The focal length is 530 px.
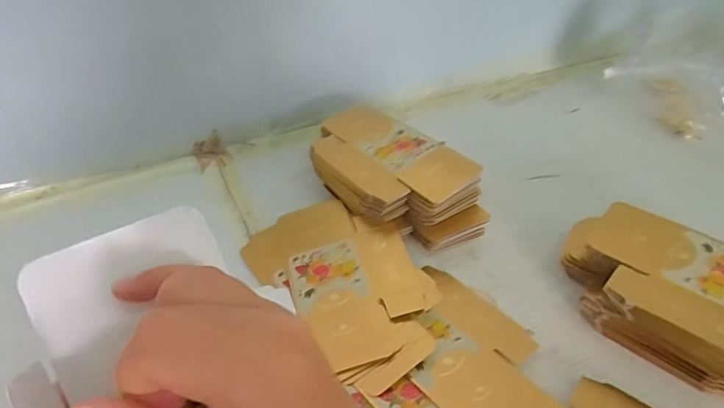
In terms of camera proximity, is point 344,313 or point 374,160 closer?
point 344,313

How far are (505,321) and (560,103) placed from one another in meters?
0.45

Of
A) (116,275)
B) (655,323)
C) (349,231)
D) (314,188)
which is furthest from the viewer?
(314,188)

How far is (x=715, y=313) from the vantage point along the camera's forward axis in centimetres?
38.4

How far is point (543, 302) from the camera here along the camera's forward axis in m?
0.46

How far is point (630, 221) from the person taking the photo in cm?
45.4

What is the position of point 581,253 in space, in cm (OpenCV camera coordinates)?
(19.4, 4.4, 46.3)

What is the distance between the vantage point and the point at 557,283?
1.584ft

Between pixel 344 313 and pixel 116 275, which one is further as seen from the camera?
pixel 344 313

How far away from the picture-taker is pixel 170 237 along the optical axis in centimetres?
21.3

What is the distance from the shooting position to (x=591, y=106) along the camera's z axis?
0.75m

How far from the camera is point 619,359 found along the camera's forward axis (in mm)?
412

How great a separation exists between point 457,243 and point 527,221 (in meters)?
0.10

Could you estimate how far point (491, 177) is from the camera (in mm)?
624

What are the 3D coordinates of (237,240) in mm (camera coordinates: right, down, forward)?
(-126, 37, 529)

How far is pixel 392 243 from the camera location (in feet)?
1.59

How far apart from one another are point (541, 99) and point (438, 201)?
1.242ft

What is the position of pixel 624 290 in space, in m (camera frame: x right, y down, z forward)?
(0.201, 0.066, 0.403)

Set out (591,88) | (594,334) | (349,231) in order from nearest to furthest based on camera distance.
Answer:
1. (594,334)
2. (349,231)
3. (591,88)

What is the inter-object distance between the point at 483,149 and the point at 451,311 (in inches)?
10.42

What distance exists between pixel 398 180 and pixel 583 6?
52.3cm

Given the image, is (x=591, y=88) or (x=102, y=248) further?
(x=591, y=88)

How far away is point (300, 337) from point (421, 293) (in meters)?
0.29
